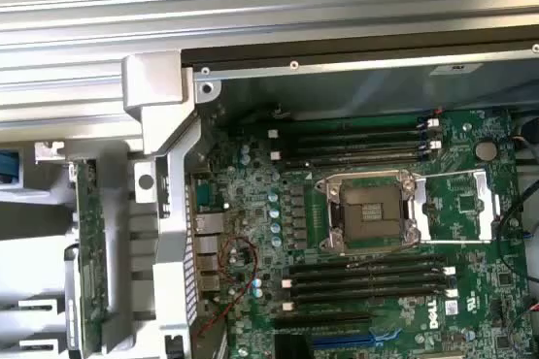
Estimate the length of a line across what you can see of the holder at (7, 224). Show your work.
True size ≈ 2.8 cm
Opposite edges: (10, 203), (10, 240)
Apparent size = 240 − 203 = 37 px
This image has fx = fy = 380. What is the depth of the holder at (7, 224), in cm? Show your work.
Distance from the camera = focal length × true size ÷ apparent size = 380 × 2.8 ÷ 37 = 28.8 cm
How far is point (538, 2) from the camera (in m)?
0.378
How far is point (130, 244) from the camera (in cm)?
38.0
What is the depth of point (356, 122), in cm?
36.5
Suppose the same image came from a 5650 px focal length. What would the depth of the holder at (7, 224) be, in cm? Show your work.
Distance from the camera = focal length × true size ÷ apparent size = 5650 × 2.8 ÷ 37 = 427.6 cm
